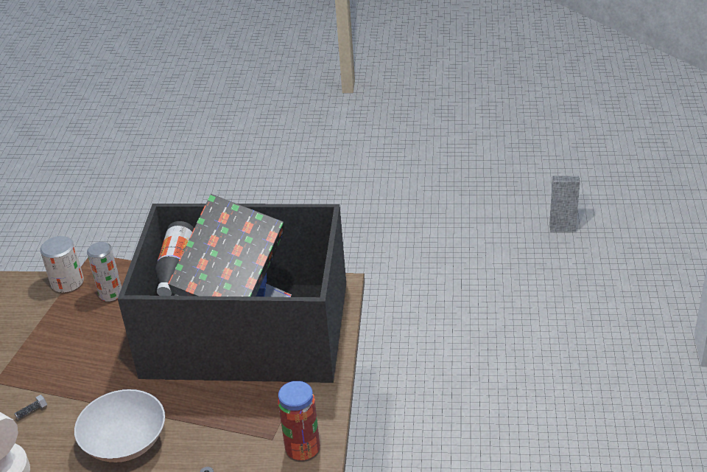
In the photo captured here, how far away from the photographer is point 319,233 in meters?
2.347

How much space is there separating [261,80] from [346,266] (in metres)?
1.268

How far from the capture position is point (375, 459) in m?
3.004

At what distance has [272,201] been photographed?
12.913ft

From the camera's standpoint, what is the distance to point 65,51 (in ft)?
16.015

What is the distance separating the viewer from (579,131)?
4.162 metres

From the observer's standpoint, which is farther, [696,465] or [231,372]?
[696,465]

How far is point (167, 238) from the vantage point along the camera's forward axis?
229.8 centimetres

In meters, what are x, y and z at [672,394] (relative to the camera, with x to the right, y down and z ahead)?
(0.898, 0.445, 3.121)

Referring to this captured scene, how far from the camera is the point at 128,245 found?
3.792m

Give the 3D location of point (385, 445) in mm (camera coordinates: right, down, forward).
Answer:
(88, 573, 3040)

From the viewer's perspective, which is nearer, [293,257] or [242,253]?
[242,253]

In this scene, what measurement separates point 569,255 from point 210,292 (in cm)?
176.6

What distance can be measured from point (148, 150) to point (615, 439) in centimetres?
213.0

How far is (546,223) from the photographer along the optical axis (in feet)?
12.302

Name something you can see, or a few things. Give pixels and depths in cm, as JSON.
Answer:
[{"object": "can", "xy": [104, 271], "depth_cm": 238.4}, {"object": "bottle", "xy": [171, 254], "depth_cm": 225.5}]

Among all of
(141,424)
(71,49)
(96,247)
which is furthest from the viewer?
(71,49)

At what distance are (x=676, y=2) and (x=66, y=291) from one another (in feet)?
9.602
